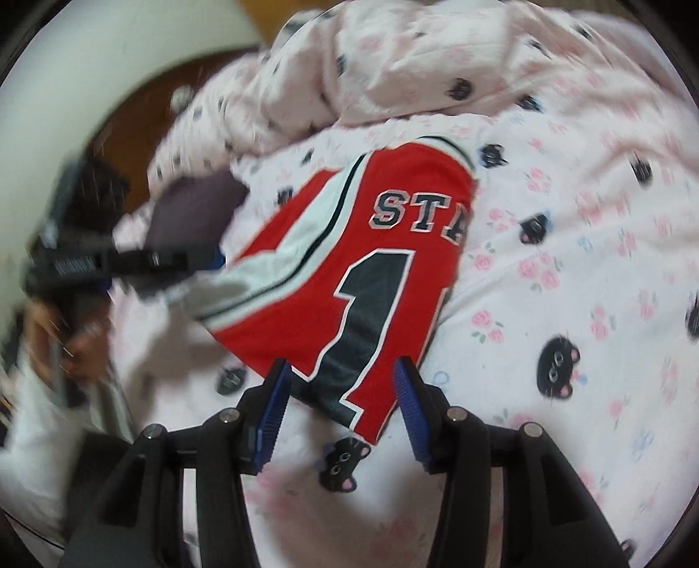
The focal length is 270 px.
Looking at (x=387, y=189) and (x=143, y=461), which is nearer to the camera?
(x=143, y=461)

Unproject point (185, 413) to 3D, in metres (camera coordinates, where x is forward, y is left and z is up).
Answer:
(0.168, 0.123, -0.094)

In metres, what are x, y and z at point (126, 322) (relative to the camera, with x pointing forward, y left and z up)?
(0.314, 0.337, -0.044)

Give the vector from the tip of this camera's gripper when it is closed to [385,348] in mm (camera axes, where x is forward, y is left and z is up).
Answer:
(4, -20, 9)

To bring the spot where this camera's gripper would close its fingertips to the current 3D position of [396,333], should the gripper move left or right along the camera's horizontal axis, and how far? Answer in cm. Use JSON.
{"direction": "right", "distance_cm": 2.6}

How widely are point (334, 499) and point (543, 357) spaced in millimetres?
120

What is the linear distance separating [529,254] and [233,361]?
8.31 inches

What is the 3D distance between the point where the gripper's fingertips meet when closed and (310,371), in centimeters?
2.4

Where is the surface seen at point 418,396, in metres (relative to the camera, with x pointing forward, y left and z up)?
(0.086, -0.026, -0.036)

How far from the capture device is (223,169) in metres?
0.372

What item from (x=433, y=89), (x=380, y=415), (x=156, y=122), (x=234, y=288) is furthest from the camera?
(x=156, y=122)

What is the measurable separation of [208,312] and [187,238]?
17.5 centimetres

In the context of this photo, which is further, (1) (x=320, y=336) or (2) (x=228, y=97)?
(2) (x=228, y=97)

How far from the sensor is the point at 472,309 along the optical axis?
132mm

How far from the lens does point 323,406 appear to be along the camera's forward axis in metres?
0.128

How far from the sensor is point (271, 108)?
358 mm

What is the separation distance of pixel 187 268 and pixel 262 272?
0.057 metres

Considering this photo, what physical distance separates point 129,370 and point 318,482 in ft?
0.937

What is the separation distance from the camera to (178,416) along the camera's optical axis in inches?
6.70

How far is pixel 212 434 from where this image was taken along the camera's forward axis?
64mm

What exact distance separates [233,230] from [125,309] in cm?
25.2

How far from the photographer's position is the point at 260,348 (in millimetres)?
161

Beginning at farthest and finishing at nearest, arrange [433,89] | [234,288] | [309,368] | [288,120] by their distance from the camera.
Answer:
[288,120], [433,89], [234,288], [309,368]

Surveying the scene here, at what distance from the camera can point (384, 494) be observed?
0.093 metres

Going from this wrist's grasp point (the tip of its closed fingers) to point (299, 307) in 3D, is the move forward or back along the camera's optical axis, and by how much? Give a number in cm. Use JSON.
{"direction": "forward", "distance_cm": 3.8}

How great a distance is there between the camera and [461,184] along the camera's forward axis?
173 millimetres

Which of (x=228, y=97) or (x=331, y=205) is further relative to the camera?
(x=228, y=97)
